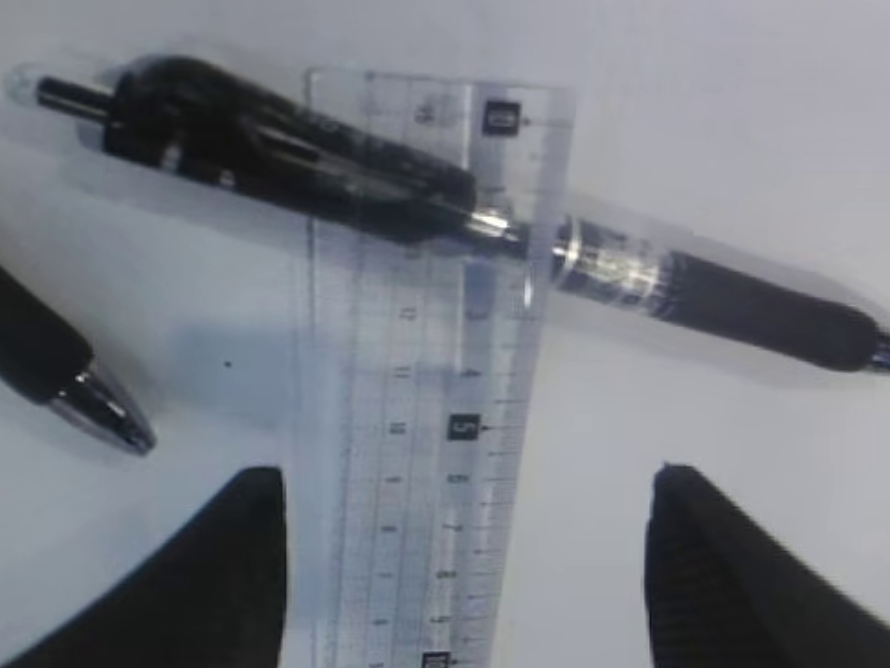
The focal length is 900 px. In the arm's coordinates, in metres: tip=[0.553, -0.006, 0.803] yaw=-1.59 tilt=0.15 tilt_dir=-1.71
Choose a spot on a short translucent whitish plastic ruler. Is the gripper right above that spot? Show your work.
Short translucent whitish plastic ruler: at (428, 329)
Spot straight below the gripper: (440, 422)
Gap right in the picture ≈ -0.001 m
Gap up in the picture ≈ 0.017 m
Picture right, in the arm's axes = (cos(yaw), sin(yaw)) = (cos(-1.59), sin(-1.59)) = (-0.019, -1.000)
Picture up, in the arm's axes = (-sin(yaw), cos(yaw)) = (1.000, -0.019)
Move = gap right × picture right + gap up × picture up = -0.001 × (-0.019, -1.000) + 0.017 × (1.000, -0.019) = (0.017, 0.001) m
Goal = tip + move = (0.553, -0.006) + (0.017, 0.001) = (0.570, -0.005) m
Distance to move = √(0.017² + 0.001²) = 0.017 m
Lined up (within 0.02 m)? 0.017 < 0.02, so yes
